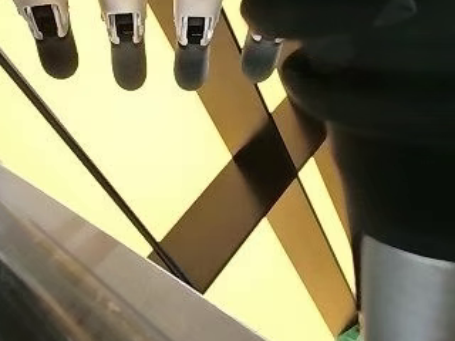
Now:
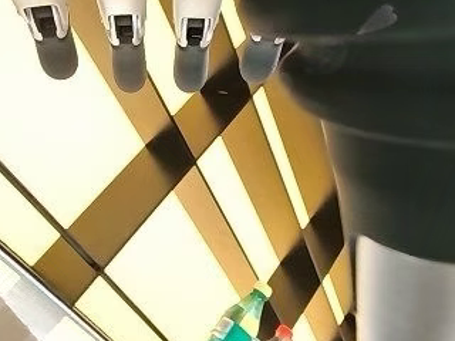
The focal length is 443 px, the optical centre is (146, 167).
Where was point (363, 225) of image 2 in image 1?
on the gripper
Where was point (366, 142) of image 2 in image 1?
on the gripper
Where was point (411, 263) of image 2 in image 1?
on the gripper
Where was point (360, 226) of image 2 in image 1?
on the gripper
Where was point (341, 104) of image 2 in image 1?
on the gripper
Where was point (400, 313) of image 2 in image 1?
on the gripper
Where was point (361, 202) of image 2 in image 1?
on the gripper
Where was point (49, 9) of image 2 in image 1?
on the gripper
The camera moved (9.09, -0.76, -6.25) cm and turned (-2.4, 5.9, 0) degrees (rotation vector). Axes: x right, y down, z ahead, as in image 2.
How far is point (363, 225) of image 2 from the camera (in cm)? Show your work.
Same point in image 1: it moves with the camera, so can't triangulate
Estimated depth ≈ 7.3 cm
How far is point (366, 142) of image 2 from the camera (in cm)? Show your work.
Same point in image 1: it moves with the camera, so can't triangulate
Estimated depth ≈ 6.4 cm
